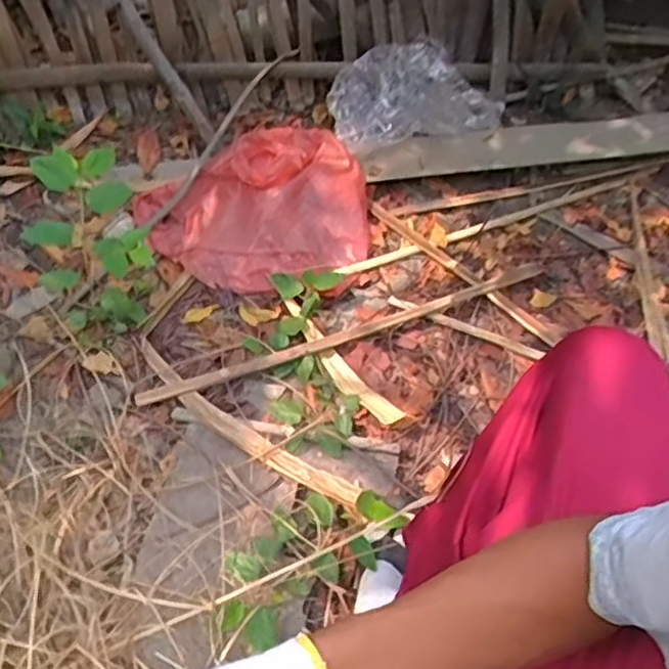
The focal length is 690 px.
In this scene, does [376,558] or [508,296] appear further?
[508,296]

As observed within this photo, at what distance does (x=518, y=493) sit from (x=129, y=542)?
0.482m

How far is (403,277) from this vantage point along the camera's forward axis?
3.877 feet

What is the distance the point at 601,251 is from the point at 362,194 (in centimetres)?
44.3

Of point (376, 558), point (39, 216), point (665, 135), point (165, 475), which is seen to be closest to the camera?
point (376, 558)

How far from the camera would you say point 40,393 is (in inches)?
39.52

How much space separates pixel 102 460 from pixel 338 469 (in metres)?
0.316

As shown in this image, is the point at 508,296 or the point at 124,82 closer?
the point at 508,296

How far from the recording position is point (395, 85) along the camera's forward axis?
1.290 metres

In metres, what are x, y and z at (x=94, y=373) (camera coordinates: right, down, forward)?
(-0.350, 0.058, 1.010)

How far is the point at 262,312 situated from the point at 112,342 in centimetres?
23.4

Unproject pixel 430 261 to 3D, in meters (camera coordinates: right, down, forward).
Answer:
(0.166, -0.127, 1.199)

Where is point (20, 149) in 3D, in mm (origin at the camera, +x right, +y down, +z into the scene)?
(-584, -344, 1289)

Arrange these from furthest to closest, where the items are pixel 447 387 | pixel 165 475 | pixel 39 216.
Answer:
pixel 39 216 → pixel 447 387 → pixel 165 475

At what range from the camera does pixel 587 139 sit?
1.317 metres

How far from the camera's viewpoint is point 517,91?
4.668 feet

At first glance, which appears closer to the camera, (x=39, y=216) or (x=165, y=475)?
(x=165, y=475)

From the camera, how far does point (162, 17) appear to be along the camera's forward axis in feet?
4.154

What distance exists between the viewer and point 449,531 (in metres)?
0.680

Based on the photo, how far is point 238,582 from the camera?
0.774 m

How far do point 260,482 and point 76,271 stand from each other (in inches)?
18.99

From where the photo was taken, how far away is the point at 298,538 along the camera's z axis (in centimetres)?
84.2

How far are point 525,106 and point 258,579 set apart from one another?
113.5 centimetres
